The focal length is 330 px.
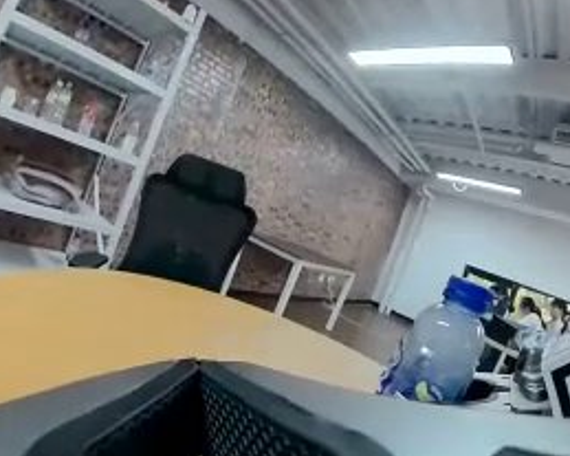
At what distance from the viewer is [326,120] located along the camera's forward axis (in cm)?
379.1

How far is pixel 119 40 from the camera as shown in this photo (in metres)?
1.833

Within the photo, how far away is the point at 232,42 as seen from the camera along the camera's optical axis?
8.285 feet

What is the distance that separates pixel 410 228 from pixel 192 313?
18.965ft

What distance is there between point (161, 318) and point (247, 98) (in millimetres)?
2580

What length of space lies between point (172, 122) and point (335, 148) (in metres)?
2.280

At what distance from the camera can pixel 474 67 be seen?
8.800 feet

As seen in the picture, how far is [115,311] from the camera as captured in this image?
21.16 inches

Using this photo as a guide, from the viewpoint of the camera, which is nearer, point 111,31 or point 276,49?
point 111,31

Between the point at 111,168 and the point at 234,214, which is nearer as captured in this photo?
the point at 234,214

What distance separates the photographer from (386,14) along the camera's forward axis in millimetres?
2555

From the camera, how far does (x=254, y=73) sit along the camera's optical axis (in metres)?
2.801

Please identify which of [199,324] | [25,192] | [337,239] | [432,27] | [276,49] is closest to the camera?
[199,324]

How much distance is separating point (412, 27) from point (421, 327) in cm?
310.8

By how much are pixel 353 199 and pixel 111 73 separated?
380.0 centimetres

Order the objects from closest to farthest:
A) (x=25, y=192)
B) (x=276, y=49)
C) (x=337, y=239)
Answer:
1. (x=25, y=192)
2. (x=276, y=49)
3. (x=337, y=239)

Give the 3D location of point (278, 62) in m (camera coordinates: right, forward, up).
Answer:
(-0.012, 2.924, 1.538)

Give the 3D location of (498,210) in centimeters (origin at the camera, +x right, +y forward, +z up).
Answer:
(344.5, 520.3, 21.7)

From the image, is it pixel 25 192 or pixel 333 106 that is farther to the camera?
pixel 333 106

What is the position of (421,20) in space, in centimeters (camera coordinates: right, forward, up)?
(121.4, 249.0, 166.2)

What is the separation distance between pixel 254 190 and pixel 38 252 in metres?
2.002

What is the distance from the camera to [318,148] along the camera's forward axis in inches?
149.78

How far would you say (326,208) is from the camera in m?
4.295
